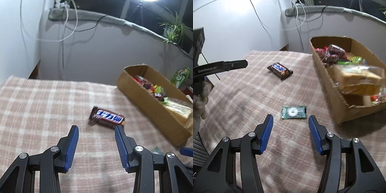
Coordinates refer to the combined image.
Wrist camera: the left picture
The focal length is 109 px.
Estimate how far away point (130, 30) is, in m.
0.526
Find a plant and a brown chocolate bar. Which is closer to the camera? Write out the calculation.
Plant: pixel (173, 30), depth ≈ 48.1 cm
Brown chocolate bar: pixel (107, 118), depth ≈ 20.7 cm
Depths: 20.7 < 48.1
Closer: brown chocolate bar
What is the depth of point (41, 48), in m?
0.538
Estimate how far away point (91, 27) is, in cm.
50.1
